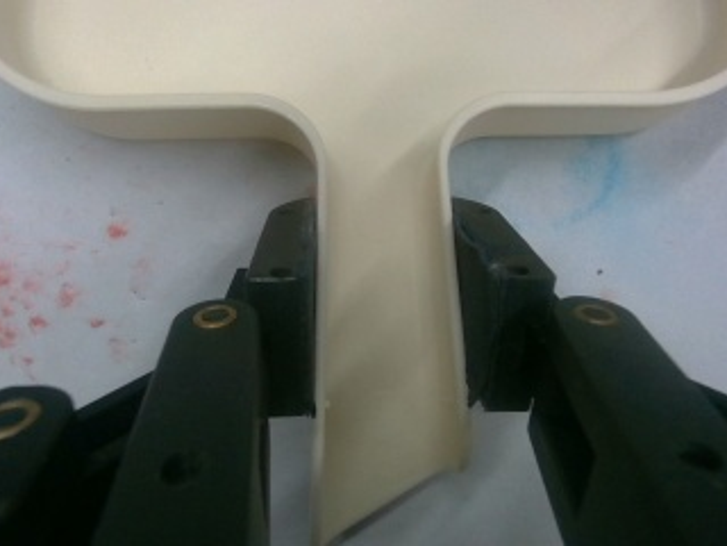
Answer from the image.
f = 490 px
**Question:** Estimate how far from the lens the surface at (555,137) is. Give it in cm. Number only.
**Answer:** 12.0

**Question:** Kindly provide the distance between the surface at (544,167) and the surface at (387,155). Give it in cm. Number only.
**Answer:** 4.0

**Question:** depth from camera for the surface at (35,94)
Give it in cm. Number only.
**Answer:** 8.9

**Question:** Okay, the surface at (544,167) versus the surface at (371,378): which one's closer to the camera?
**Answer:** surface at (371,378)

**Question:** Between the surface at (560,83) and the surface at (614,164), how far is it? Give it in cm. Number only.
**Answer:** 2.4

